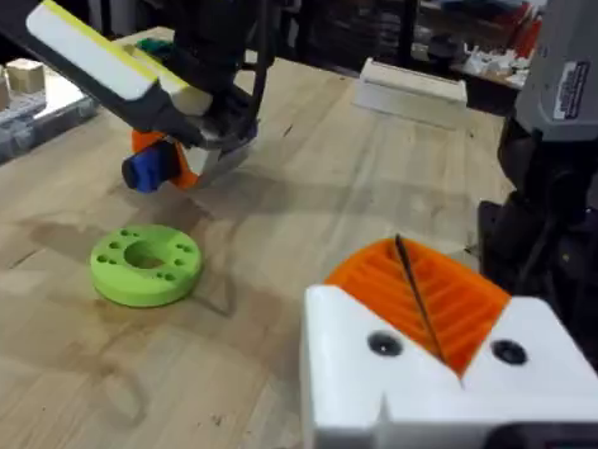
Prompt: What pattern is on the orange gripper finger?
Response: It has slanted ridges on either side of a dark central line.

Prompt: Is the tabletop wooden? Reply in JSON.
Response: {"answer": "yes"}

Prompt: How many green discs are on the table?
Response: There is one green disc on the table.

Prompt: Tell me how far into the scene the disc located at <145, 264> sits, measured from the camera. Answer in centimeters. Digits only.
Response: 40.0

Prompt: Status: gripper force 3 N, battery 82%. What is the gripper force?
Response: The gripper force is 3 N.

